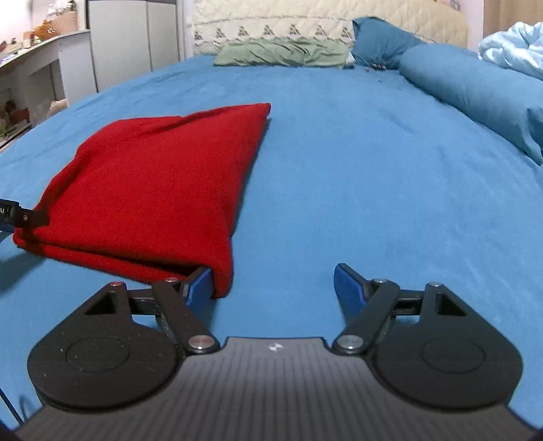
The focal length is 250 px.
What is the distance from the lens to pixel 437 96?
620 mm

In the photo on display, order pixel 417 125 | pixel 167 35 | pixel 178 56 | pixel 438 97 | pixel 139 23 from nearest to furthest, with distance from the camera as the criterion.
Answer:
1. pixel 417 125
2. pixel 438 97
3. pixel 139 23
4. pixel 167 35
5. pixel 178 56

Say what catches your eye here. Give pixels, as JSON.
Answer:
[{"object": "garment", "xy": [159, 183]}, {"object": "pale blue duvet", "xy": [512, 51]}]

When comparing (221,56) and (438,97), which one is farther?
(221,56)

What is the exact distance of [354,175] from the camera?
0.808 feet

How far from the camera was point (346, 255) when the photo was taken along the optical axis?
0.164m

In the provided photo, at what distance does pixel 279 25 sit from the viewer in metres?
1.197

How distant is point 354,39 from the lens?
1.186 metres

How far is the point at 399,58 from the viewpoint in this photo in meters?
1.045

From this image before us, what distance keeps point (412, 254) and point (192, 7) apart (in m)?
1.836

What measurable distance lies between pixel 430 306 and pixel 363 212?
0.136 meters

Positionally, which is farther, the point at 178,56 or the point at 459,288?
the point at 178,56

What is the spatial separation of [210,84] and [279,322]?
69.1 centimetres

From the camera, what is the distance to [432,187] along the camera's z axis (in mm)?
234

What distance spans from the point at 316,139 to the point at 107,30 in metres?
1.147

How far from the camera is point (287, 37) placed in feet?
4.043

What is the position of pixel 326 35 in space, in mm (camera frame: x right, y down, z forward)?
(300, -1047, 1198)

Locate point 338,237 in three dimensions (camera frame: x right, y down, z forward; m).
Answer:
(0.046, 0.018, 0.178)
